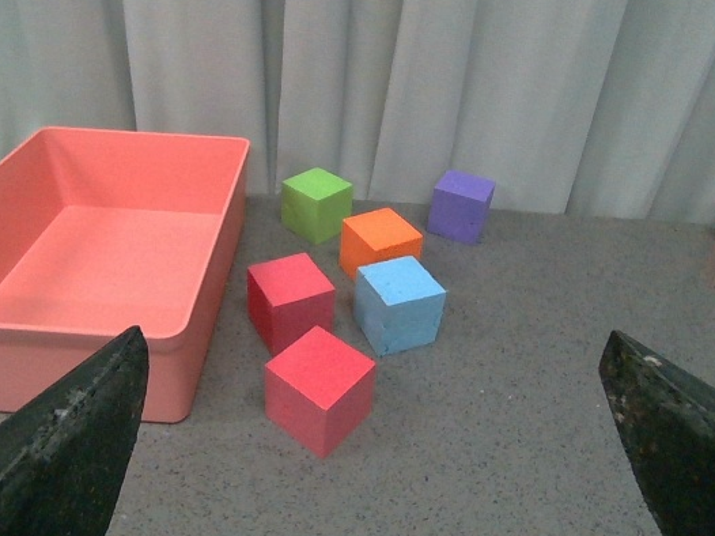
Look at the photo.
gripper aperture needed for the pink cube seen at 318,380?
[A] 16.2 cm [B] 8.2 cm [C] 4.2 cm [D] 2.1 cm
B
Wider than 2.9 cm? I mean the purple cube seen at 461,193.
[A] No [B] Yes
B
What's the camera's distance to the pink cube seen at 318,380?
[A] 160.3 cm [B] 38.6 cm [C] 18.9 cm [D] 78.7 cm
B
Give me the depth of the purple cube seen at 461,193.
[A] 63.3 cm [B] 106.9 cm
A
